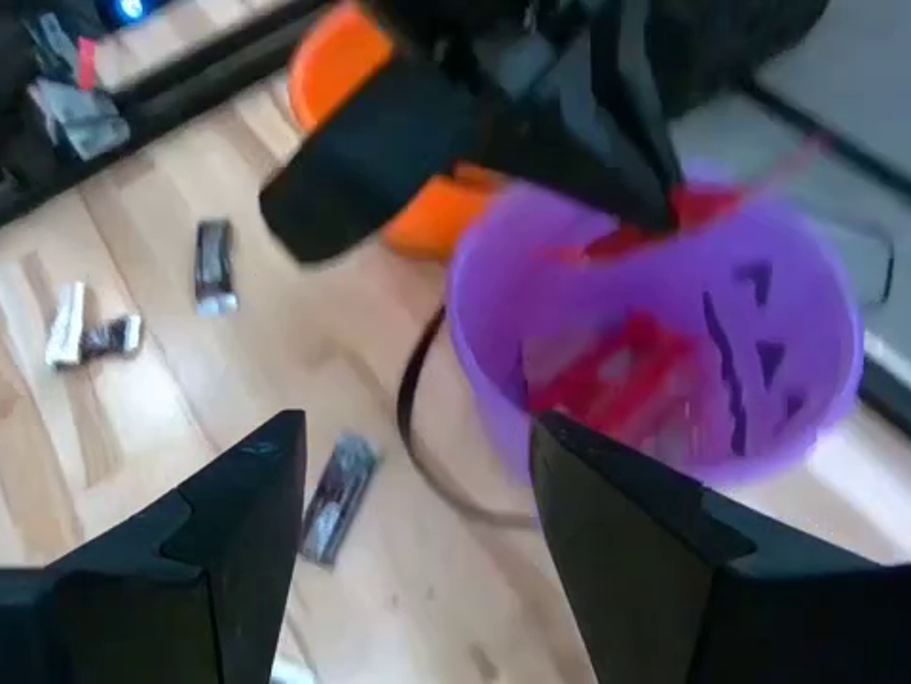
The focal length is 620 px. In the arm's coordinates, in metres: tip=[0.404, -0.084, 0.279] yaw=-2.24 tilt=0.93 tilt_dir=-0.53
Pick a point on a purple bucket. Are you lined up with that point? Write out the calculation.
Purple bucket: at (746, 278)
Where the gripper would land if lowered vertically: (482, 634)
Gap right in the picture ≈ 0.157 m
Gap up in the picture ≈ 0.161 m
Picture right, in the arm's axes = (cos(yaw), sin(yaw)) = (cos(-2.24), sin(-2.24)) = (-0.620, -0.784)
Picture up, in the arm's axes = (-sin(yaw), cos(yaw)) = (0.784, -0.620)
Move = gap right · picture right + gap up · picture up = 0.157 · (-0.620, -0.784) + 0.161 · (0.784, -0.620) = (0.029, -0.223) m
Goal = tip + move = (0.404, -0.084) + (0.029, -0.223) = (0.433, -0.307) m
Length of the move = √(0.029² + (-0.223)²) = 0.225 m
Lined up (within 0.02 m)? 0.225 ≥ 0.02, so no
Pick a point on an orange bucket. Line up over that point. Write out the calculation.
Orange bucket: at (346, 48)
Where the gripper would land if lowered vertically: (482, 634)
Gap right in the picture ≈ -0.060 m
Gap up in the picture ≈ 0.354 m
Picture right, in the arm's axes = (cos(yaw), sin(yaw)) = (cos(-2.24), sin(-2.24)) = (-0.620, -0.784)
Picture up, in the arm's axes = (-sin(yaw), cos(yaw)) = (0.784, -0.620)
Move = gap right · picture right + gap up · picture up = -0.060 · (-0.620, -0.784) + 0.354 · (0.784, -0.620) = (0.315, -0.172) m
Goal = tip + move = (0.404, -0.084) + (0.315, -0.172) = (0.719, -0.256) m
Length of the move = √(0.315² + (-0.172)²) = 0.359 m
Already lined up (within 0.02 m)? 0.359 ≥ 0.02, so no
